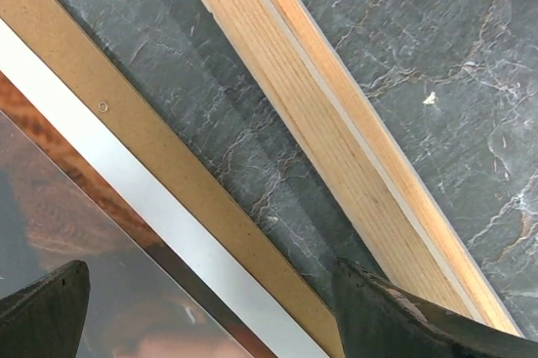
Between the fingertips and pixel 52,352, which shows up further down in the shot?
pixel 52,352
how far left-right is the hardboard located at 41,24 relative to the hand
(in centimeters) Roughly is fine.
6 centimeters left
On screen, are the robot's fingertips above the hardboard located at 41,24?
no
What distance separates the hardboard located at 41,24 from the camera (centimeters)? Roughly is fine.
16 centimeters
